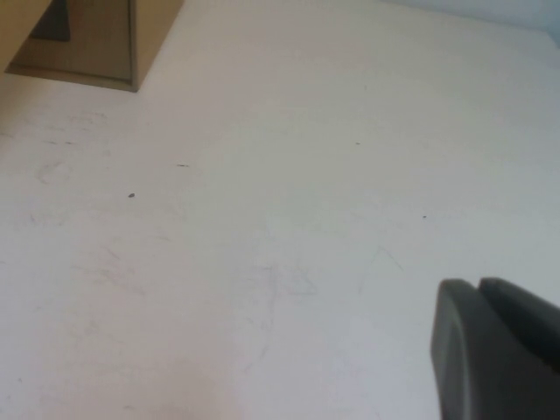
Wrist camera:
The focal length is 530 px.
From the camera, how far is the spot at [418, 353]? Give it in inches. 10.6 inches
How far is the spot at [424, 132] beyond the spot at [236, 296] as seen from the camera? Give it in inches. 6.2 inches
quick q: the spot at [500, 239] under 30 inches from the cam? Reply YES or NO. YES
Given the spot at [247, 352] and the spot at [513, 198], return the one closer to the camera. the spot at [247, 352]
Give the 3D distance separating the spot at [555, 329] and the spot at [424, 132]. Give it in inches. 14.9 inches
How far from the camera would you say the spot at [555, 329] is? Give it in inches. 3.3 inches
Give an estimate of the distance between the spot at [418, 353] and the spot at [236, 296]. Give it in inches. 3.9 inches
